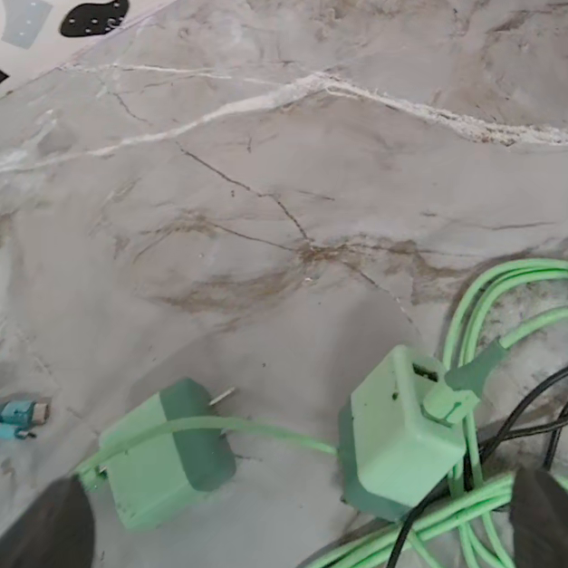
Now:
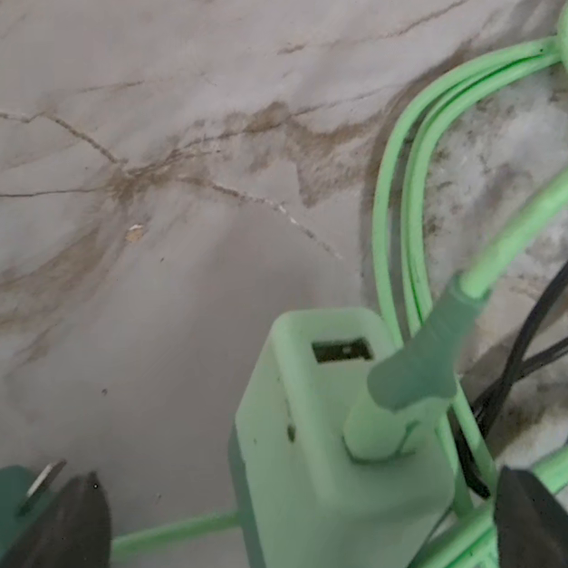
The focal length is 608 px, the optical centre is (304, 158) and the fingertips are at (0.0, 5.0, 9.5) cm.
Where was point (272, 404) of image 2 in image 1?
[384, 383]
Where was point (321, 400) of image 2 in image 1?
[414, 385]
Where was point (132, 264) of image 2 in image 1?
[301, 299]
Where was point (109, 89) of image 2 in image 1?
[314, 196]
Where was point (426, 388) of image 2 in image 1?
[470, 386]
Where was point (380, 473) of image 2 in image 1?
[438, 428]
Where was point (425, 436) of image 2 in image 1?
[462, 416]
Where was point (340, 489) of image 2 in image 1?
[418, 429]
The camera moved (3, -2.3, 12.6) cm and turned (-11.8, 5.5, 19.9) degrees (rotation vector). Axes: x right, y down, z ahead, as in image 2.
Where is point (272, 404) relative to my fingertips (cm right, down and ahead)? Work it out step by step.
Match in image 1: (384, 383)
Lens distortion: small
Corrected for the turn = (384, 383) rotated by (11.8, -5.5, -19.9) degrees = (370, 222)
Parallax in y = 222 - 404 = -182 px
Pixels from centre = 222 - 158 = 64 px
Depth = (focal length * move down - pixels from centre * move ahead) / parallax = (608 * (-2.3) - 64 * 12.6) / (-182) = (-1398.4 - 806.4) / (-182) = -2204.8 / (-182) = 12.1 cm
Right of the camera: about -0.7 cm
Down from the camera: about 4.6 cm
From the fingertips = (right, down, depth) - fingertips = (-0.7, 4.6, 12.1) - (0.0, 5.0, 9.5) = (-0.7, -0.4, 2.6) cm
Between the fingers? no
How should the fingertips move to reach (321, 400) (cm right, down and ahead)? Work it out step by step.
Match in image 1: (414, 385)
Lens distortion: small
Corrected for the turn = (414, 385) rotated by (11.8, -5.5, -19.9) degrees = (397, 213)
Parallax in y = 213 - 400 = -187 px
Pixels from centre = 213 - 158 = 55 px
Depth = (focal length * move down - pixels from centre * move ahead) / parallax = (608 * (-2.3) - 55 * 12.6) / (-187) = (-1398.4 - 693) / (-187) = -2091.4 / (-187) = 11.2 cm
Right of the camera: about 0.3 cm
Down from the camera: about 4.2 cm
From the fingertips = (right, down, depth) - fingertips = (0.3, 4.2, 11.2) - (0.0, 5.0, 9.5) = (0.3, -0.8, 1.7) cm
Between the fingers? no
